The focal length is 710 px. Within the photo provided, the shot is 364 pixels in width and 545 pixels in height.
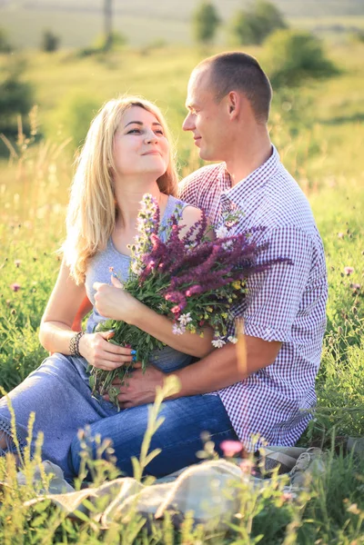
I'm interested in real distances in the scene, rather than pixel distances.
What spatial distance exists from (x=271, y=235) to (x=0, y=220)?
14.5 feet

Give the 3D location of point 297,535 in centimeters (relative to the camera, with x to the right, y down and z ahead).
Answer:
(40, 92, 248)

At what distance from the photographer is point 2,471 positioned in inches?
112

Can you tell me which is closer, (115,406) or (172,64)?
(115,406)

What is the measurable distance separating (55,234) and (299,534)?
4318mm

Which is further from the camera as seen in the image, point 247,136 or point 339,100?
point 339,100

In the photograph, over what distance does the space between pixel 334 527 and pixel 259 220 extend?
1.38 meters

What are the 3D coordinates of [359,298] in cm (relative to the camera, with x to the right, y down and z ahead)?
(112, 16, 446)

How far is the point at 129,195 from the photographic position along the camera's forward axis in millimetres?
3656

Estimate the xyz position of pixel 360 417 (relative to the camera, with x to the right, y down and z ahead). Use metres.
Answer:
(0.87, 0.71, 3.46)

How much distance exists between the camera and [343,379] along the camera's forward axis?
365 centimetres

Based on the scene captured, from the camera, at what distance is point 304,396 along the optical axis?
3.41 m

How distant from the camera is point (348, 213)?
6.42 metres

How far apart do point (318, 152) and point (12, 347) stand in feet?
68.2

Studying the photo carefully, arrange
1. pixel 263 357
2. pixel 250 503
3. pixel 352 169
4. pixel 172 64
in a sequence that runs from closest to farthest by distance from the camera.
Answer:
1. pixel 250 503
2. pixel 263 357
3. pixel 352 169
4. pixel 172 64

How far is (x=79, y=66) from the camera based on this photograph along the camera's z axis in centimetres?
7100

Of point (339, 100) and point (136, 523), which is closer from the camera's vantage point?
point (136, 523)

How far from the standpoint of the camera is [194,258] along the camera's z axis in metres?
3.05

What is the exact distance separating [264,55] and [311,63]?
139 inches

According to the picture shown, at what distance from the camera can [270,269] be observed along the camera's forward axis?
10.3 feet

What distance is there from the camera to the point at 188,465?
3277 millimetres

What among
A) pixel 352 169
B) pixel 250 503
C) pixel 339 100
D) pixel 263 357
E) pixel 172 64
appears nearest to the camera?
pixel 250 503

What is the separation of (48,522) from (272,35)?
55849 millimetres
